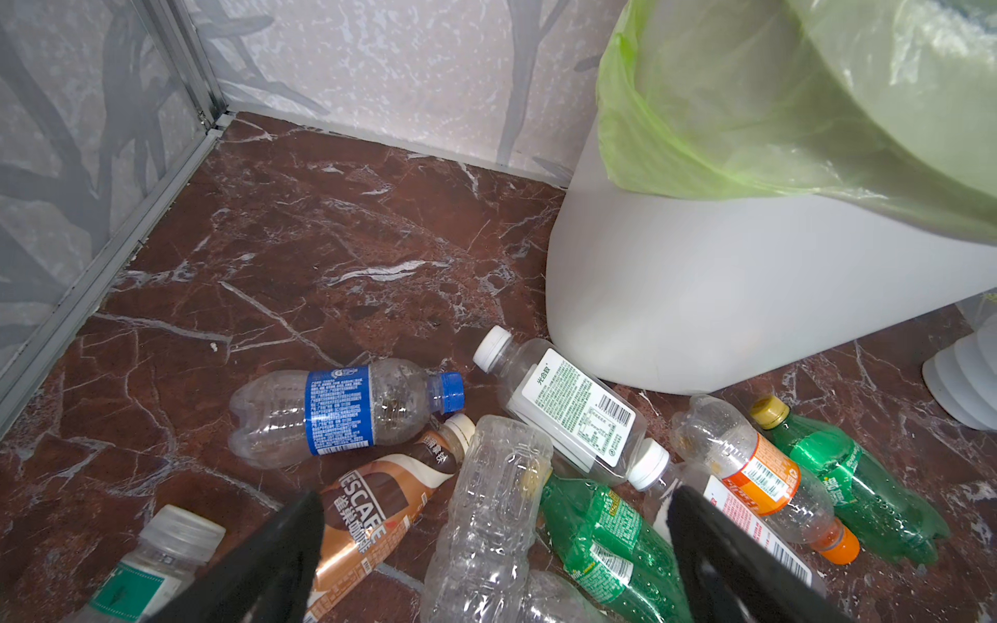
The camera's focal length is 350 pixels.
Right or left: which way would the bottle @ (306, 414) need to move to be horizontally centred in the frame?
Right
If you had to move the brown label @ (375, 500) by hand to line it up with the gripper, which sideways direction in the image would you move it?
Right
